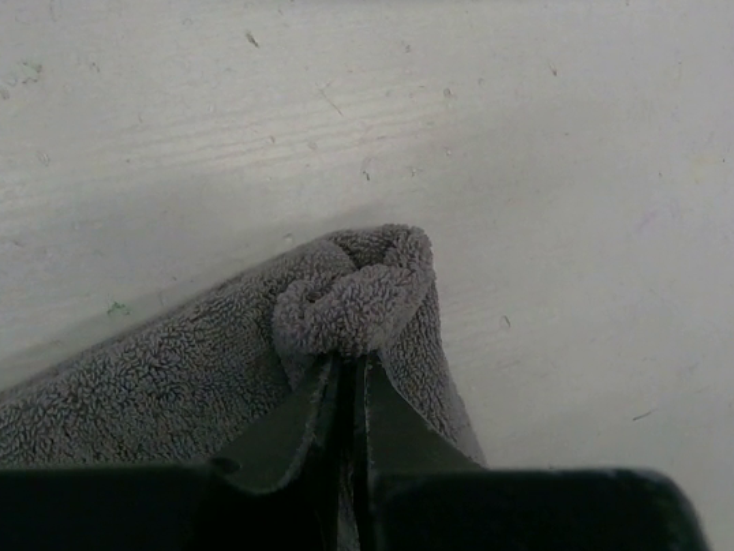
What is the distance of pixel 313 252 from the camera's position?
0.160 metres

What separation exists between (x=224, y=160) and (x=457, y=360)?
0.344ft

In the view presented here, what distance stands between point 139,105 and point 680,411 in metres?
0.242

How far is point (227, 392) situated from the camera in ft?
0.521

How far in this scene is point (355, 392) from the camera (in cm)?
10.8

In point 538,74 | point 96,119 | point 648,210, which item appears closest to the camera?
point 96,119

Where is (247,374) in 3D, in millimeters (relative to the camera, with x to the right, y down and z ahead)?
(-35, 29, 159)

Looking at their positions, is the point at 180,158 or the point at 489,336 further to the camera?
the point at 489,336

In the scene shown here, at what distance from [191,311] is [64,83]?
0.071 metres

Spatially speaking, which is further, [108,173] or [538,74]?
[538,74]

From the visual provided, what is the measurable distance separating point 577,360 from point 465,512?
194mm

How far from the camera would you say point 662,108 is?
20.6 centimetres

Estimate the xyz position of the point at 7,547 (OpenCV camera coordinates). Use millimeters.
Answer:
(-21, 16, 32)

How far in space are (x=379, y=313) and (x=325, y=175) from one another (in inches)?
2.08

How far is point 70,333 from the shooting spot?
153 millimetres

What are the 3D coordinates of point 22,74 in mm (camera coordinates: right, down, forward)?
(-92, -54, 142)

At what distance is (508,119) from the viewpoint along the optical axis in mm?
186

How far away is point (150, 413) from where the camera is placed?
0.504 feet

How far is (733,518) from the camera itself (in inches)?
9.77

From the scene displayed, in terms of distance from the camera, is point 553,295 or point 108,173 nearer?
point 108,173

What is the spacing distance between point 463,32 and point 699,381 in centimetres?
18.1

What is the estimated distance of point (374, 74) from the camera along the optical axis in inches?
6.69

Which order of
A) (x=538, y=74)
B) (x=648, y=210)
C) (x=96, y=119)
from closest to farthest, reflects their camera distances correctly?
(x=96, y=119) → (x=538, y=74) → (x=648, y=210)
